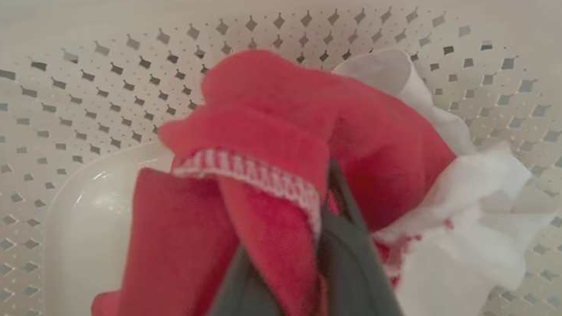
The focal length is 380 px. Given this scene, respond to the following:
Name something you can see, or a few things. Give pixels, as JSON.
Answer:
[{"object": "clothes", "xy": [274, 97]}]

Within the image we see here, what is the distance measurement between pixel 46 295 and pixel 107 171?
0.236 ft

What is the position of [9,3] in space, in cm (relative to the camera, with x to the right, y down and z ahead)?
(-9.7, -5.5, 13.2)

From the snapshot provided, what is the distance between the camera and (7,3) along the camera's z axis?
132mm

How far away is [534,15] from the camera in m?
0.119

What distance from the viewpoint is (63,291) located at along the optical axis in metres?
0.223

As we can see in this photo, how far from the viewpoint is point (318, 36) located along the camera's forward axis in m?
0.169

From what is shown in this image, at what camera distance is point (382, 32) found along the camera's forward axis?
161 mm

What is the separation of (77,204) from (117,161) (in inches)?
1.25

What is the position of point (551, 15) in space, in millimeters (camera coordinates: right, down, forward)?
(90, -47, 115)

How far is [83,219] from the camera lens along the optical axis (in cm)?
22.8

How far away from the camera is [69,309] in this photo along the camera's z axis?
222 millimetres

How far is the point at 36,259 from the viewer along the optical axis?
22.0 centimetres
